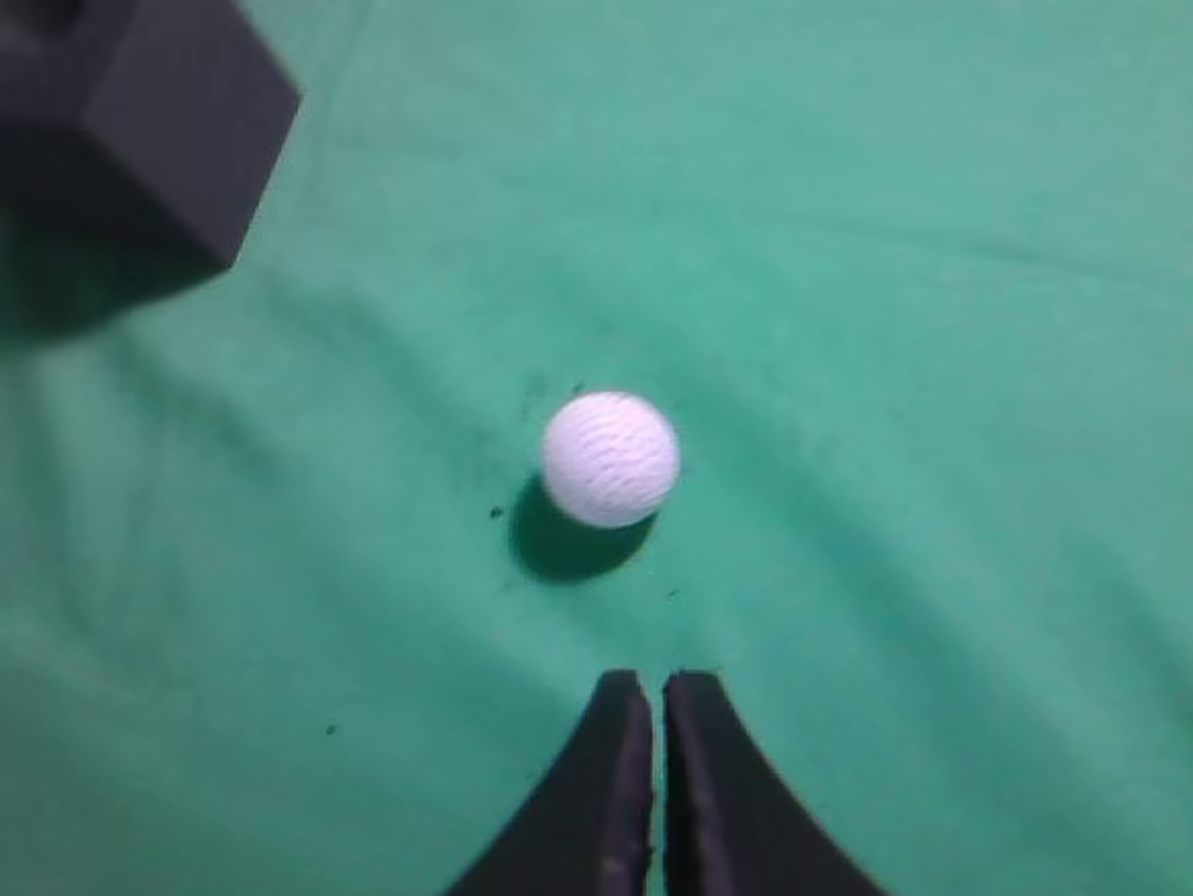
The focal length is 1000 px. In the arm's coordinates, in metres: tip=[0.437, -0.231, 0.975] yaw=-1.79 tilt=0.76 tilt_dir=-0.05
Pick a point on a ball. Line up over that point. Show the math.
Ball: pixel (608, 456)
Going straight down, the gripper lands at: (732, 729)
Gap right in the picture ≈ -0.030 m
Gap up in the picture ≈ 0.072 m
Picture right, in the arm's axes = (cos(yaw), sin(yaw)) = (cos(-1.79), sin(-1.79)) = (-0.217, -0.976)
Picture up, in the arm's axes = (-sin(yaw), cos(yaw)) = (0.976, -0.217)
Move = gap right × picture right + gap up × picture up = -0.030 × (-0.217, -0.976) + 0.072 × (0.976, -0.217) = (0.077, 0.014) m
New position = tip + move = (0.437, -0.231) + (0.077, 0.014) = (0.514, -0.217) m
Distance to move = √(0.077² + 0.014²) = 0.078 m
Lined up to begin with (within 0.02 m)? 0.078 ≥ 0.02, so no
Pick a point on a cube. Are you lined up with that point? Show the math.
Cube: pixel (141, 121)
Going straight down, the gripper lands at: (732, 729)
Gap right in the picture ≈ -0.157 m
Gap up in the picture ≈ 0.166 m
Picture right, in the arm's axes = (cos(yaw), sin(yaw)) = (cos(-1.79), sin(-1.79)) = (-0.217, -0.976)
Picture up, in the arm's axes = (-sin(yaw), cos(yaw)) = (0.976, -0.217)
Move = gap right × picture right + gap up × picture up = -0.157 × (-0.217, -0.976) + 0.166 × (0.976, -0.217) = (0.196, 0.117) m
New position = tip + move = (0.437, -0.231) + (0.196, 0.117) = (0.633, -0.114) m
Distance to move = √(0.196² + 0.117²) = 0.228 m
Lined up (within 0.02 m)? 0.228 ≥ 0.02, so no
